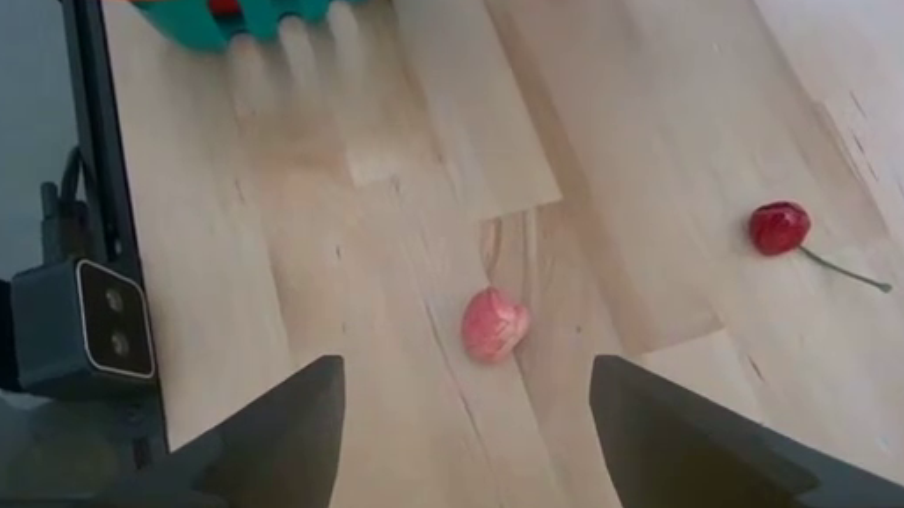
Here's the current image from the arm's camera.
What's the forward offset of the green stem from the fingertips along the tool axis?
0.141 metres
Which direction and how far sideways to align the fingertips with the green stem?
Right by 0.196 metres
